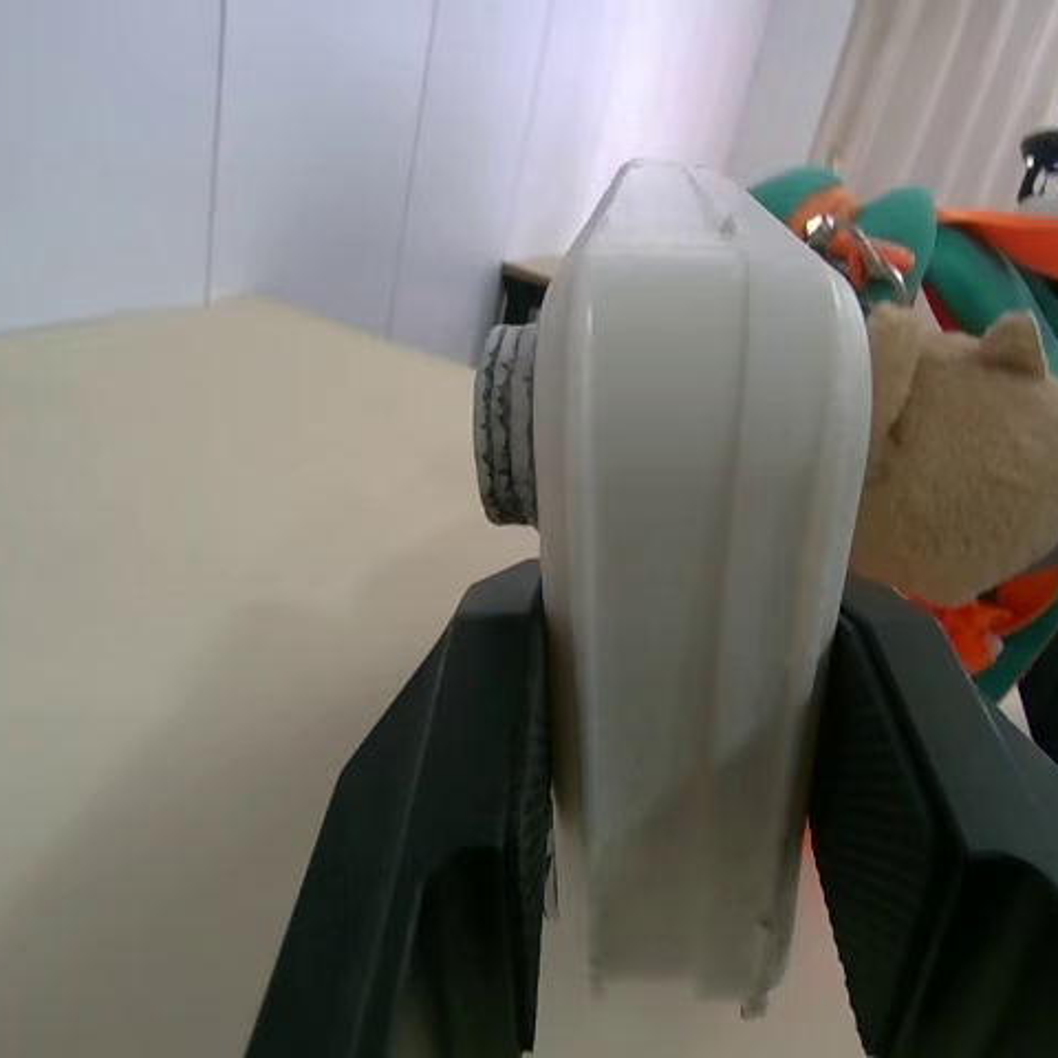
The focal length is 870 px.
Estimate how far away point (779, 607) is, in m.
0.069
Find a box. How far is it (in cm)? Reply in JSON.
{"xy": [697, 552], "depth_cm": 6.7}
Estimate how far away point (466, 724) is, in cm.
6.3
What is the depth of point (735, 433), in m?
0.065
